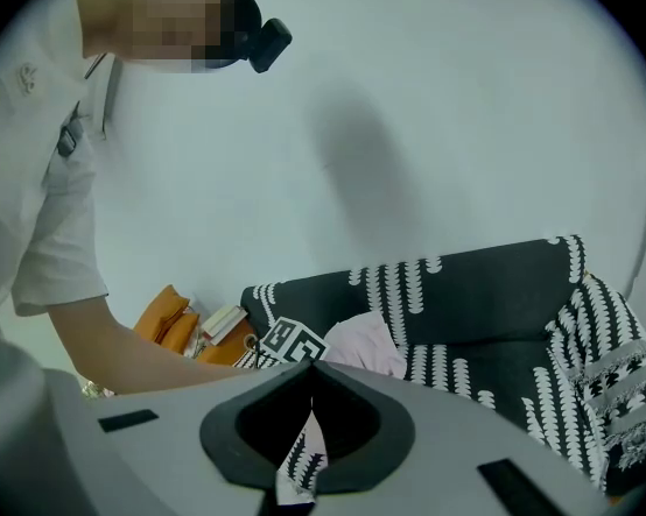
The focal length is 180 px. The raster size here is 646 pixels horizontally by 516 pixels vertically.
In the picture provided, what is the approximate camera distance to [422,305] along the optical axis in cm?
51.7

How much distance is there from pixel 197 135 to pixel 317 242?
743mm

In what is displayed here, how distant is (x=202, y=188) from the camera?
0.750 meters

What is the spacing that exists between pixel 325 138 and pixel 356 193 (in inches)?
7.49

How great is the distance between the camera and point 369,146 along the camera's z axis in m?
0.445

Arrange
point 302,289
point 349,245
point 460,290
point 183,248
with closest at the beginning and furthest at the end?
point 460,290 < point 349,245 < point 302,289 < point 183,248

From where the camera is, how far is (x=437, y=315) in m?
0.497

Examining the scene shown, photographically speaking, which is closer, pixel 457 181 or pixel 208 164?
pixel 457 181

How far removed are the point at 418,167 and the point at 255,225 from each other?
63.4 centimetres

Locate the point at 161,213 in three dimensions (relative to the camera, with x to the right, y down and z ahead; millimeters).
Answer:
(-1214, -363, 1024)

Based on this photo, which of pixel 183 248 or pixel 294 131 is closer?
pixel 294 131

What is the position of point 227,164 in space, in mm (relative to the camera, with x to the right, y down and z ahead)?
(-387, -396, 634)

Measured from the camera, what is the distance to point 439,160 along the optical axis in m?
0.392

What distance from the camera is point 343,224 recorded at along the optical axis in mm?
587

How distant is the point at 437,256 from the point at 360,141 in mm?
410

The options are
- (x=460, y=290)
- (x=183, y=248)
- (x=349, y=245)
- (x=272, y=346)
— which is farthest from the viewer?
(x=183, y=248)

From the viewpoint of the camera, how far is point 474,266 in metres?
0.428

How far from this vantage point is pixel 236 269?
938mm

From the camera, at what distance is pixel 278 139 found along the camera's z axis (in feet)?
1.704

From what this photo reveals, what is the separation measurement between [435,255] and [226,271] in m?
1.064

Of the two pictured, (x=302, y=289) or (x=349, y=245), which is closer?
(x=349, y=245)

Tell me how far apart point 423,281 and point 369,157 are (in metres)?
0.399

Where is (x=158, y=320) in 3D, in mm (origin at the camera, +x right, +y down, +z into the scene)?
(-1013, 372, 782)
